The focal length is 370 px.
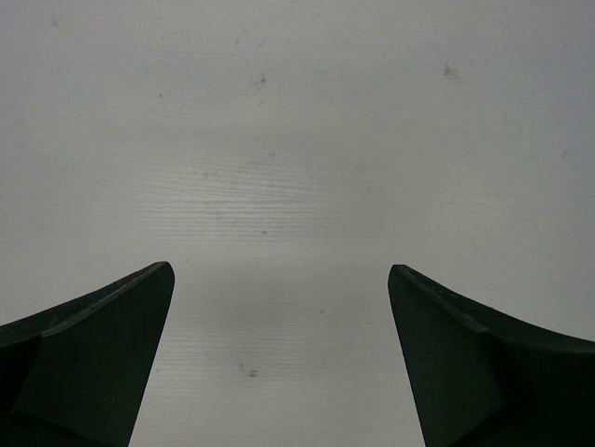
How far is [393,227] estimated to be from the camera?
35.8 cm

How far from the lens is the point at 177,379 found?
1.061ft

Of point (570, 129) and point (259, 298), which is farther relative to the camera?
point (570, 129)

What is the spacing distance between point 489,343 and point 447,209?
31.7cm

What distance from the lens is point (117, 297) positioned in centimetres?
10.3

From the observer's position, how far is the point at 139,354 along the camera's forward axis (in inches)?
4.59

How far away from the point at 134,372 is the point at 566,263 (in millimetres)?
431

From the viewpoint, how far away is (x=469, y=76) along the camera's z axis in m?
0.377

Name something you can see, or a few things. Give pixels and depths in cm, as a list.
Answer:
- bare white dinner table (298,138): 34.8 cm

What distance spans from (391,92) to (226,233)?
212 mm

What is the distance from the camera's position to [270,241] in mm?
341

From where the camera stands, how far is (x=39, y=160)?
316 mm

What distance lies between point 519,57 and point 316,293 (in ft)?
1.075

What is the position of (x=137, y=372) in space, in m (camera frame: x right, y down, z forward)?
(-0.051, 0.048, 0.115)

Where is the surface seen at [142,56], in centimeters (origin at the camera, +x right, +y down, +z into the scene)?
(-14.2, -15.2, 33.2)

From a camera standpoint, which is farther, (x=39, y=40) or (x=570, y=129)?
(x=570, y=129)

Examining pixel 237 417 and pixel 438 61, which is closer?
pixel 237 417

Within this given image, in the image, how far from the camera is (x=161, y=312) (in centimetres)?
13.6
